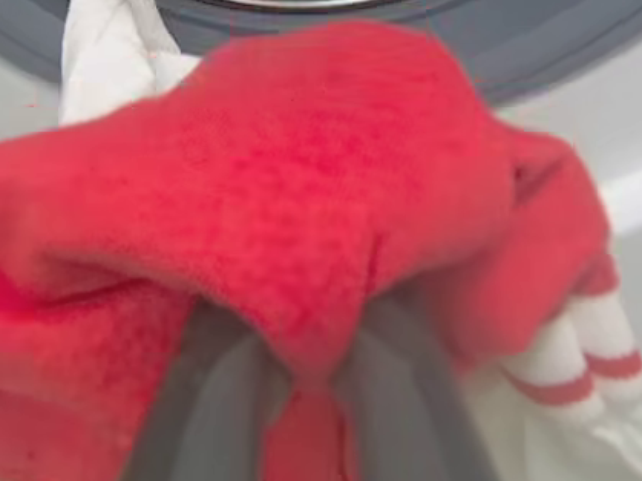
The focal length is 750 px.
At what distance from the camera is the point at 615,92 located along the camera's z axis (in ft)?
0.980

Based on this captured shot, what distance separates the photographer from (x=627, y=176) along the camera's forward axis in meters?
0.328

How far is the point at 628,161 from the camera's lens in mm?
324

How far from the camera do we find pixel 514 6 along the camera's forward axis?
0.967 ft

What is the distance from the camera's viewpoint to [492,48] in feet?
0.933

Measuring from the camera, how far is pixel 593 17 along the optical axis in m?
0.267

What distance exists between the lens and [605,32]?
0.889 ft

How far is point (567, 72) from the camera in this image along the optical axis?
289 millimetres
